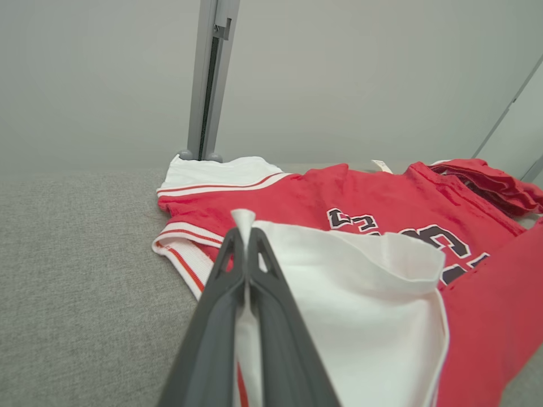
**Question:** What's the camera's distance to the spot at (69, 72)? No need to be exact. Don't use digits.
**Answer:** forty-three centimetres

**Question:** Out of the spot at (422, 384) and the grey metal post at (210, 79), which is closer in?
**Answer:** the spot at (422, 384)

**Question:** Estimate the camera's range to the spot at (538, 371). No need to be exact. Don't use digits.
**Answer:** eighteen centimetres

